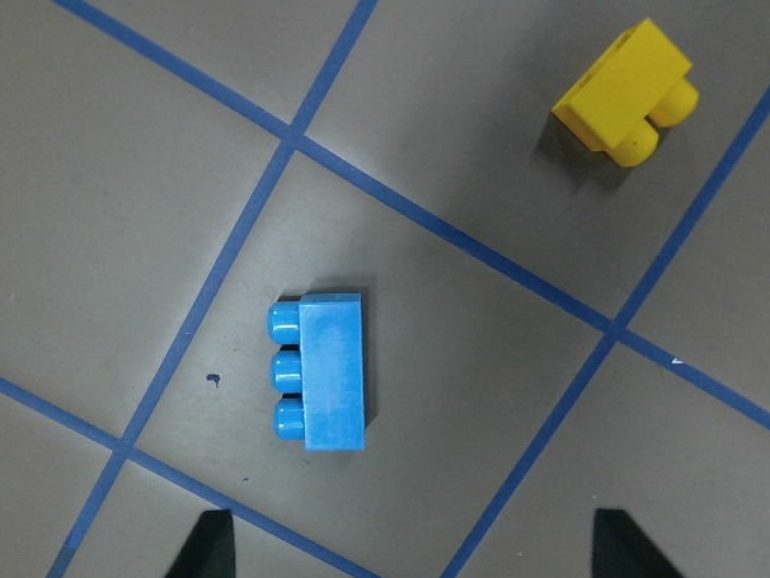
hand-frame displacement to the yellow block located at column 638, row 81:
Right: 0.13 meters, up: 0.16 meters, forward: 0.18 meters
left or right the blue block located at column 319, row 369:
Left
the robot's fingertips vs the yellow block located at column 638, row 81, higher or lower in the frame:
Lower
